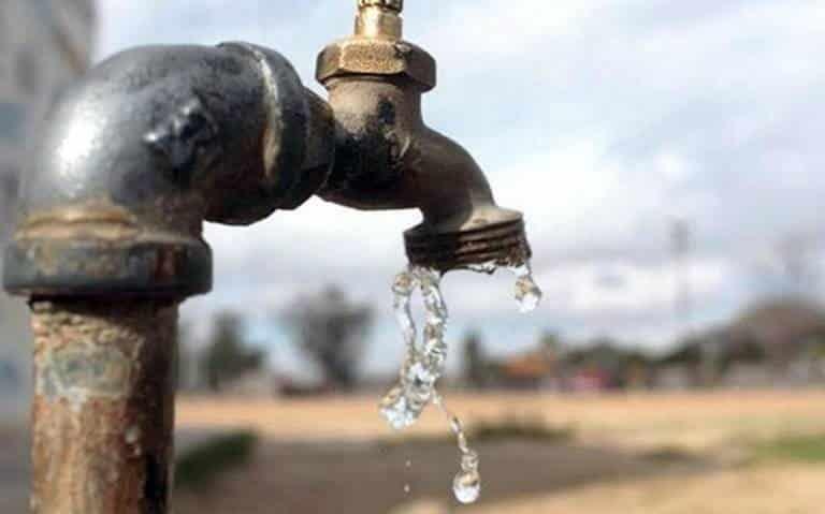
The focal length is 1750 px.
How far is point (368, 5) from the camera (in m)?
0.39
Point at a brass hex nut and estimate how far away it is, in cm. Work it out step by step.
Location: (377, 60)
Edges: (318, 56), (435, 64)
Size in the image = √((435 - 318)² + (64 - 56)²) = 117 px
Physical size ≈ 2.6 cm
Distance = focal length × physical size / size in the image = 1750 × 2.6 / 117 = 38.9 cm
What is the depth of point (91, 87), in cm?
33.5
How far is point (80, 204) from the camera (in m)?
0.32
